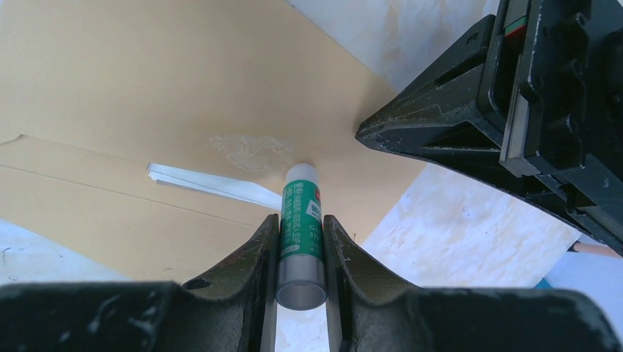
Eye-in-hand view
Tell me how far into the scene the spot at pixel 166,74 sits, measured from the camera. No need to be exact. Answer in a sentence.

That's 13 cm.

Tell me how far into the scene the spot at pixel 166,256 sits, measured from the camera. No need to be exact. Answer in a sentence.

That's 18 cm.

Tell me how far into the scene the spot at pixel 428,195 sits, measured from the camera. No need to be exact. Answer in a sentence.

That's 25 cm.

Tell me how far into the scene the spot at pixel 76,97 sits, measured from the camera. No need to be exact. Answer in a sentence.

That's 12 cm.

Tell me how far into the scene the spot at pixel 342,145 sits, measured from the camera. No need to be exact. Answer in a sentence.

That's 18 cm.

